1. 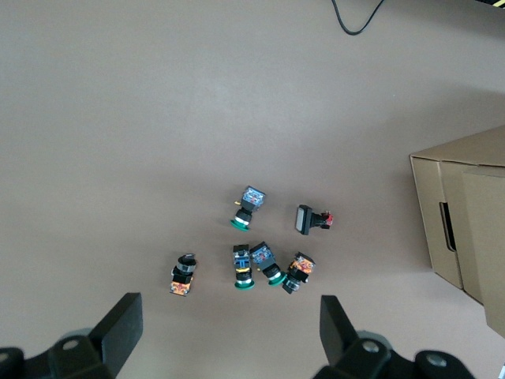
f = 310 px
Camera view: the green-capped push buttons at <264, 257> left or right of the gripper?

Right

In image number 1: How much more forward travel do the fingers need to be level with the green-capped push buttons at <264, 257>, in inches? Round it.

15 inches

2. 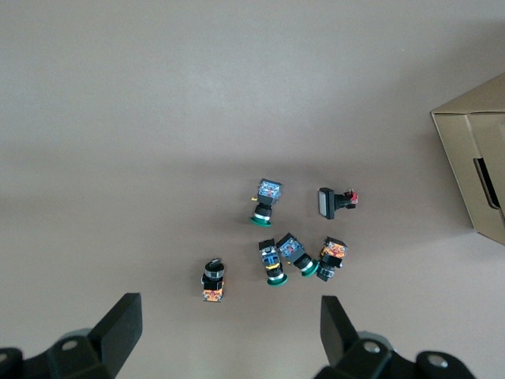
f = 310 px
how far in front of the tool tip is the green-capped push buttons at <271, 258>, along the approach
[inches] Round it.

14 inches

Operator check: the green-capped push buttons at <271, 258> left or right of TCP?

Right

